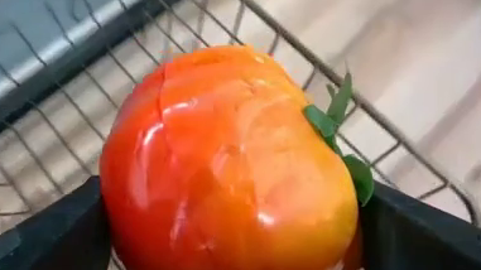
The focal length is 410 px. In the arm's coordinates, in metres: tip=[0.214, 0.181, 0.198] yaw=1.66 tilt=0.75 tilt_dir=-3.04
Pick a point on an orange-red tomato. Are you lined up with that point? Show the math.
Orange-red tomato: at (230, 192)
Going straight down, the gripper lands at: (234, 193)
Error right in the picture ≈ -0.003 m
Error up in the picture ≈ -0.007 m
Picture right, in the arm's axes = (cos(yaw), sin(yaw)) = (cos(1.66), sin(1.66)) = (-0.089, 0.996)
Picture up, in the arm's axes = (-sin(yaw), cos(yaw)) = (-0.996, -0.089)
Move = error right · picture right + error up · picture up = -0.003 · (-0.089, 0.996) + (-0.007) · (-0.996, -0.089) = (0.007, -0.002) m
Goal = tip + move = (0.214, 0.181) + (0.007, -0.002) = (0.221, 0.179) m
Length of the move = √(0.007² + (-0.002)²) = 0.007 m
Lined up (within 0.02 m)? 0.007 < 0.02, so yes
